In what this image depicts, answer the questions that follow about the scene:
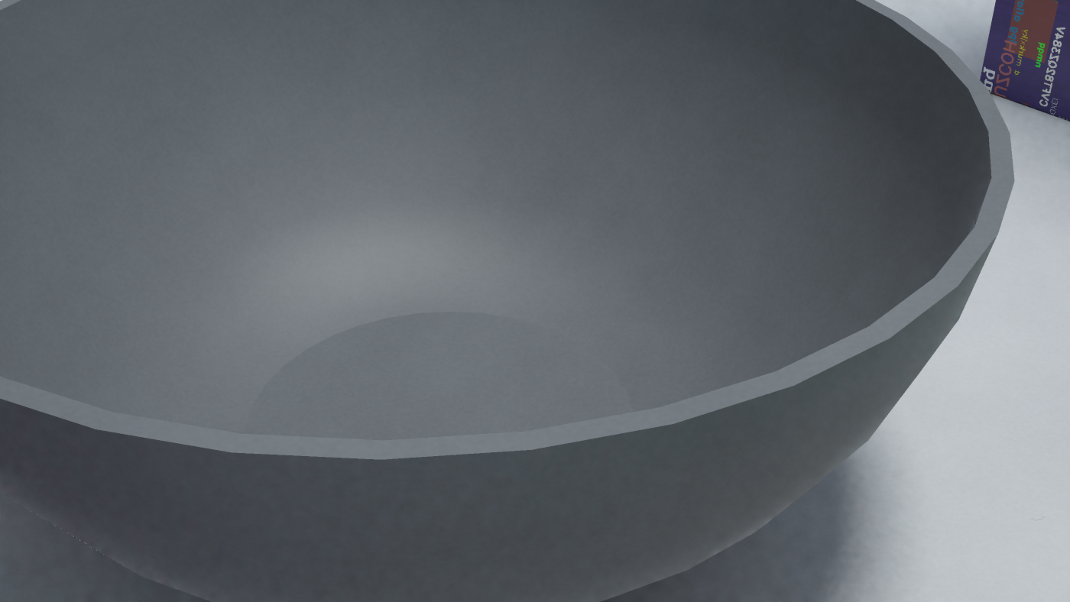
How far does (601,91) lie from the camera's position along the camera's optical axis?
278 mm

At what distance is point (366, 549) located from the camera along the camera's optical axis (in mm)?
144

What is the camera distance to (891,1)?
422mm

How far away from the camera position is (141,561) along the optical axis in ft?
0.525

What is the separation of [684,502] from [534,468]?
22 mm

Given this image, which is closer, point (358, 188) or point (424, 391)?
point (424, 391)

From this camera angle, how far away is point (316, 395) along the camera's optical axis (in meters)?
0.246

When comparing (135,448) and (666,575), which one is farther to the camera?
(666,575)

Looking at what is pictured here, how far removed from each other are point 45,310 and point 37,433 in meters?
0.092

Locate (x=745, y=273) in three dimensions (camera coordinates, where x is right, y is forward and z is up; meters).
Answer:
(0.039, 0.252, 0.005)

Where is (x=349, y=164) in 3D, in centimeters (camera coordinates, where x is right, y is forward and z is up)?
(-3.9, 28.0, 2.8)

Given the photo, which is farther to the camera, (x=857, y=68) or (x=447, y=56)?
(x=447, y=56)

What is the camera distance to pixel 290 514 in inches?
5.54

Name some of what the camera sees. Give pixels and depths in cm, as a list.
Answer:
- bowl (467, 279): 27.5 cm

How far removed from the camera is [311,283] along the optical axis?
271 mm

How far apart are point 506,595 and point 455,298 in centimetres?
12.0

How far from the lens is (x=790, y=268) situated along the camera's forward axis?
0.244 metres
